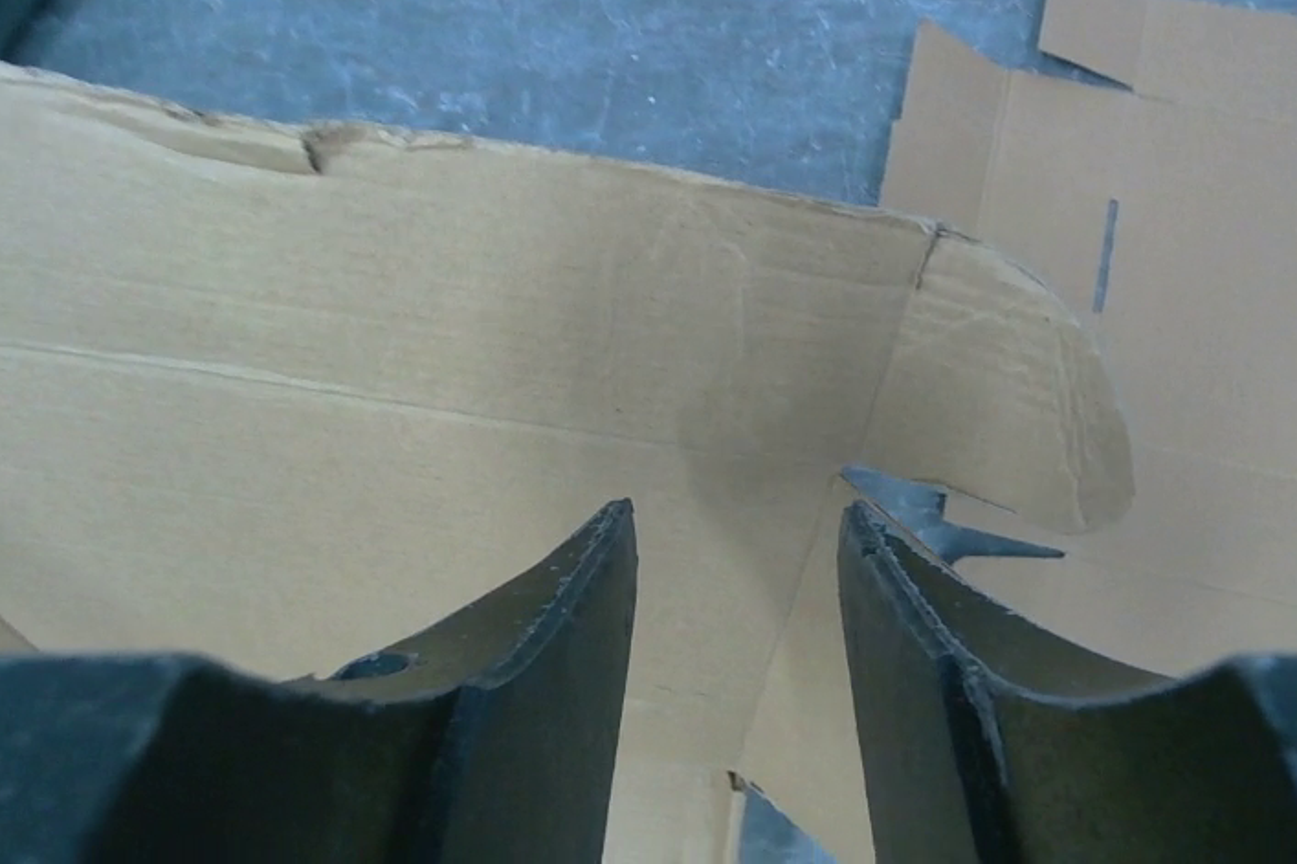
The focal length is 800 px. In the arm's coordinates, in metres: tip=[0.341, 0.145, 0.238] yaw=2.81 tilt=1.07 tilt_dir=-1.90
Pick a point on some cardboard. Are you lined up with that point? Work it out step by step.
Cardboard: at (1296, 175)
Spot straight below the gripper: (744, 552)
Error right in the image ≈ 0.279 m
Error up in the image ≈ 0.186 m
Image right, in the arm's axes = (cos(yaw), sin(yaw)) = (cos(2.81), sin(2.81)) = (-0.946, 0.326)
Image up, in the arm's axes = (-sin(yaw), cos(yaw)) = (-0.326, -0.946)
Move = error right × image right + error up × image up = 0.279 × (-0.946, 0.326) + 0.186 × (-0.326, -0.946) = (-0.325, -0.085) m
New position = tip + move = (0.341, 0.145) + (-0.325, -0.085) = (0.016, 0.060) m
Distance to move = √((-0.325)² + (-0.085)²) = 0.336 m
Lined up (within 0.02 m)? 0.336 ≥ 0.02, so no
